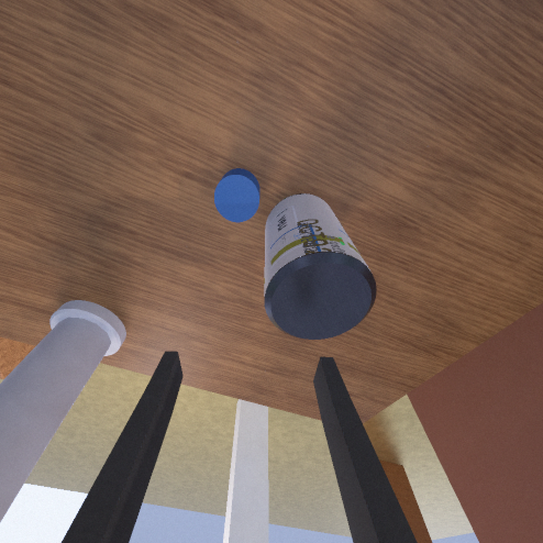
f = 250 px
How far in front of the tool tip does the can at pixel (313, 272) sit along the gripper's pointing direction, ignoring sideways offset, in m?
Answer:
around 0.03 meters
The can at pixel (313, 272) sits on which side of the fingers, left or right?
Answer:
right
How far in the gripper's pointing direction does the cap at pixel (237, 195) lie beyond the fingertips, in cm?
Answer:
around 13 centimeters
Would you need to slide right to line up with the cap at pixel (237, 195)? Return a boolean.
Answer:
false
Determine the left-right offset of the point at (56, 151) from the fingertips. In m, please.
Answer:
left by 0.17 meters
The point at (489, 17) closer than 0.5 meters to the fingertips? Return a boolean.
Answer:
true
